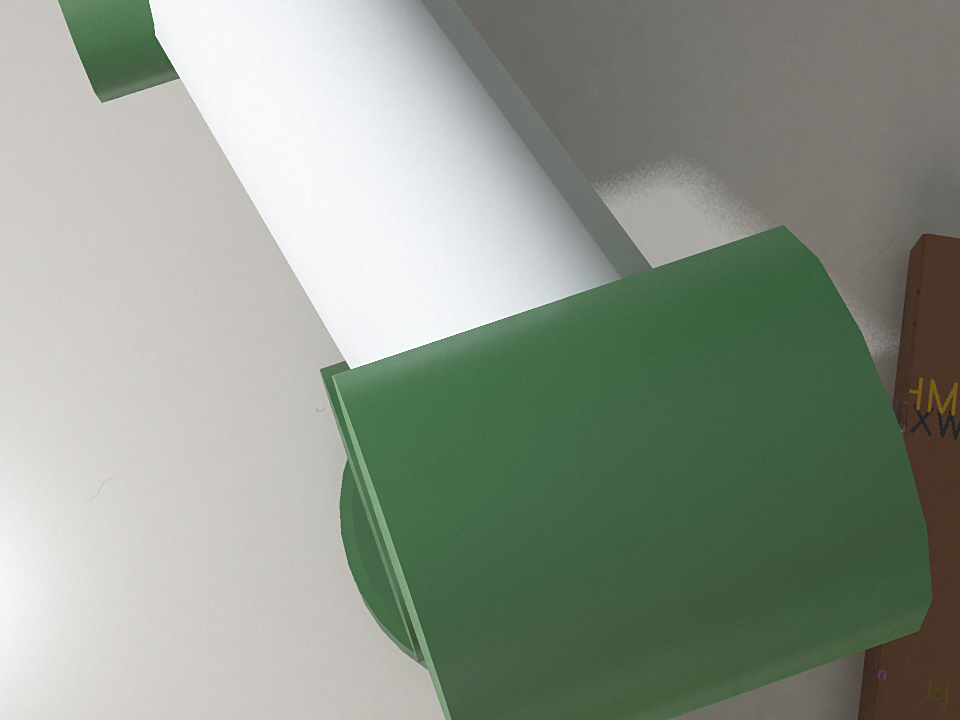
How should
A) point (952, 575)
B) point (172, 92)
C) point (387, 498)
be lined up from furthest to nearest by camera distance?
point (172, 92), point (952, 575), point (387, 498)

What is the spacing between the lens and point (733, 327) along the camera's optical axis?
35.9cm

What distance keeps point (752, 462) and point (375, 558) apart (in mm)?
271

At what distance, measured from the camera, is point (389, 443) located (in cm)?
35.3

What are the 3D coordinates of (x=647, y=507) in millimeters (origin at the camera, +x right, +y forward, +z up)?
(29, 347, -25)

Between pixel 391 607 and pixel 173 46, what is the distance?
202 millimetres

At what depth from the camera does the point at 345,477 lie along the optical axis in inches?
24.17

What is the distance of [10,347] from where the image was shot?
655 millimetres

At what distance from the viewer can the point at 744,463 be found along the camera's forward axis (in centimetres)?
34.9

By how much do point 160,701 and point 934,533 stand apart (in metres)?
0.245

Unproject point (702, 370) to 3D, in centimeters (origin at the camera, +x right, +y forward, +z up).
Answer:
(3.9, 35.4, -0.2)

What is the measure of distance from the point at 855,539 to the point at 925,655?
0.907 feet

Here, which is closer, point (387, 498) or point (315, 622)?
point (387, 498)

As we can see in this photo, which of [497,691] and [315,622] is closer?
[497,691]

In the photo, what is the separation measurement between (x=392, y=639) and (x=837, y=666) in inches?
5.48

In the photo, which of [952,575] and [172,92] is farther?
[172,92]

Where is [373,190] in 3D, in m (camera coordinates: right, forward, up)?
(-0.021, 0.406, 0.034)

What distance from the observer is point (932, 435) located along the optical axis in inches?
24.85

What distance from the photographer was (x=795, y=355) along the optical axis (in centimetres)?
35.4

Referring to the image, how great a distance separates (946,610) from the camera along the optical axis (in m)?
0.618

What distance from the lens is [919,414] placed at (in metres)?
0.633

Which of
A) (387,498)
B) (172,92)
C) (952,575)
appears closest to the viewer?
(387,498)

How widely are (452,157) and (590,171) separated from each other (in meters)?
0.273
